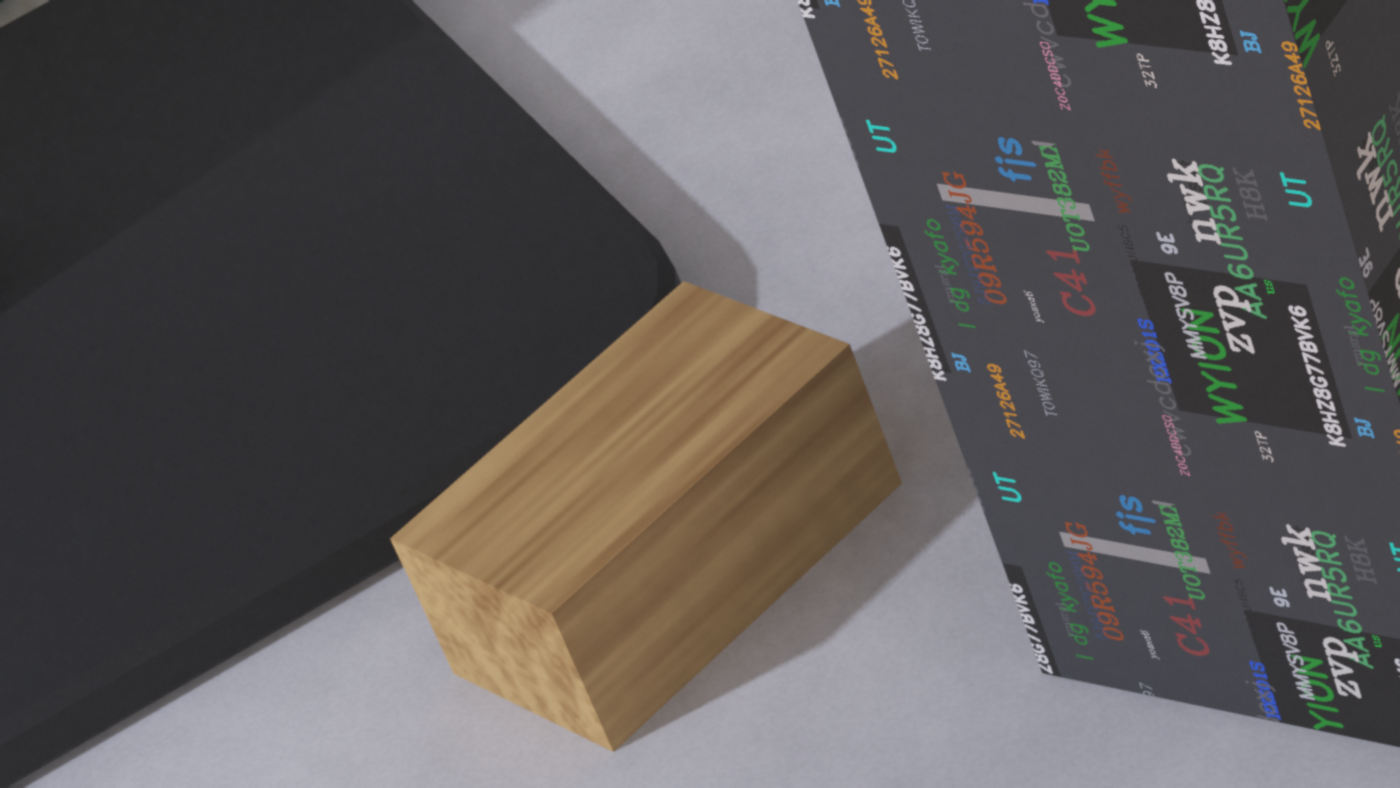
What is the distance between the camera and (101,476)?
651 mm

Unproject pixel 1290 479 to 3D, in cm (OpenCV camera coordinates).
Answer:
(6.6, 1.0, 52.1)

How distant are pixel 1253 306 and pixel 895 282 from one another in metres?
0.14

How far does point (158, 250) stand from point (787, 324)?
0.13 metres

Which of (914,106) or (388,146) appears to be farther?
(388,146)

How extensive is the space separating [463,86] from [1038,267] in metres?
0.20

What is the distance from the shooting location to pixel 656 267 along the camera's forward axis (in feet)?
2.13

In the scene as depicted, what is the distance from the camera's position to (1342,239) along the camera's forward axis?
1.608 ft

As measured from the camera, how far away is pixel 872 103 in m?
0.52

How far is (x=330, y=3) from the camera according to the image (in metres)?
0.73

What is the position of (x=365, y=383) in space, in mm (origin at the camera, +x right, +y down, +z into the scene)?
(-46, -1, 649)

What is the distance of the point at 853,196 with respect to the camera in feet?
2.18

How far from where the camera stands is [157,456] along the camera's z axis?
0.65 metres

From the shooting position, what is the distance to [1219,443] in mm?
524

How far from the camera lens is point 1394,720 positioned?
0.54m

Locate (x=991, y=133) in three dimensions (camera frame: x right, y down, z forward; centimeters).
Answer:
(3.2, -2.8, 50.9)

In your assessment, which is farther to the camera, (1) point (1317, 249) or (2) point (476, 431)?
(2) point (476, 431)

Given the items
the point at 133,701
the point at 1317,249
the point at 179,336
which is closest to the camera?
the point at 1317,249

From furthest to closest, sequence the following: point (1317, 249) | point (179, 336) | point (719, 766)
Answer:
1. point (179, 336)
2. point (719, 766)
3. point (1317, 249)

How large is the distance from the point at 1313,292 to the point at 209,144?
255mm

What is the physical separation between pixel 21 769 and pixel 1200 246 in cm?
19.5

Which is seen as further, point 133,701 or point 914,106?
point 133,701

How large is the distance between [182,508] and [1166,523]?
0.16 metres
